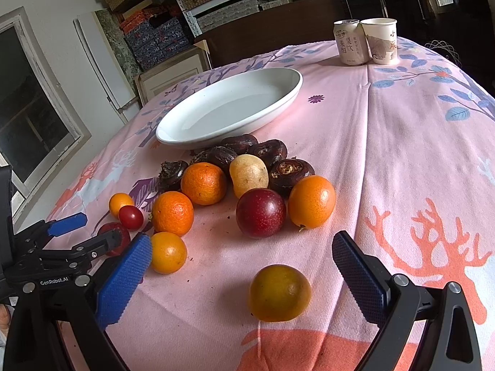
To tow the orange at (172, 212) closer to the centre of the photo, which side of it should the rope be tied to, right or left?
right
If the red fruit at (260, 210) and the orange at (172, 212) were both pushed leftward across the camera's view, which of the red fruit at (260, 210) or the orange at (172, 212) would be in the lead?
the orange
